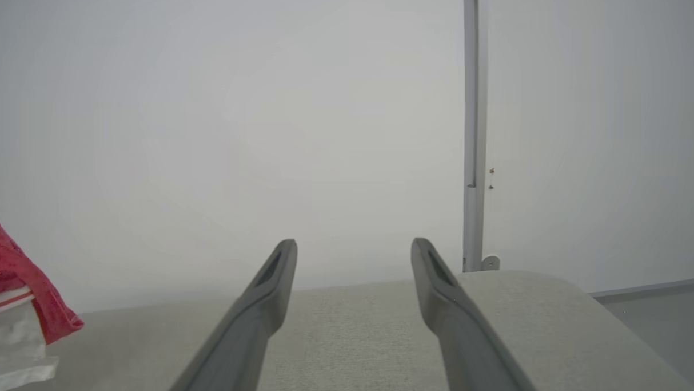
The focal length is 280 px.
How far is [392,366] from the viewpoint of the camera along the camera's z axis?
32.6 centimetres

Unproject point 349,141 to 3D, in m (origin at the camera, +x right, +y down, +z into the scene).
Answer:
(0.003, -0.108, 0.569)

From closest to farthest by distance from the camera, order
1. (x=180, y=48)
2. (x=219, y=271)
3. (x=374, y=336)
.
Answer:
(x=374, y=336) < (x=180, y=48) < (x=219, y=271)

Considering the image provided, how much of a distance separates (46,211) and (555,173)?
1143 mm

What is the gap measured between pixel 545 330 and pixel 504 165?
0.381m

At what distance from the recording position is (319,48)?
520 millimetres

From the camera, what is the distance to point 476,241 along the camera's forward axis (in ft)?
2.274

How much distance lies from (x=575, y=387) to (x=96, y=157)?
84.3 centimetres

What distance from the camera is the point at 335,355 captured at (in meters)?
0.349

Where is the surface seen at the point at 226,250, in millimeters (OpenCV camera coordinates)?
(-270, 123, 632)

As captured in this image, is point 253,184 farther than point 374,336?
Yes

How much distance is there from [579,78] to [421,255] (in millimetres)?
726

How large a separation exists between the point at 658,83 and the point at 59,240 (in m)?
1.385

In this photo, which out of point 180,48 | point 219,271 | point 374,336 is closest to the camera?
point 374,336

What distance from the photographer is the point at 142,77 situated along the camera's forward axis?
523mm

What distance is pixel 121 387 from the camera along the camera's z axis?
336 mm

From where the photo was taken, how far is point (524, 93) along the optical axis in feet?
1.924

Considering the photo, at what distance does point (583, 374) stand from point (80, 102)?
892 mm

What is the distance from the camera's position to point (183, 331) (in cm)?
43.2

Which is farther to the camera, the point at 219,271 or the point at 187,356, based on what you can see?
the point at 219,271

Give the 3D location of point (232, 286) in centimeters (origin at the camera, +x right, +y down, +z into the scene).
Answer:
(-26.9, 21.3, 65.9)

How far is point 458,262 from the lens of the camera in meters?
0.661

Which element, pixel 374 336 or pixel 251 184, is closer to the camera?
pixel 374 336
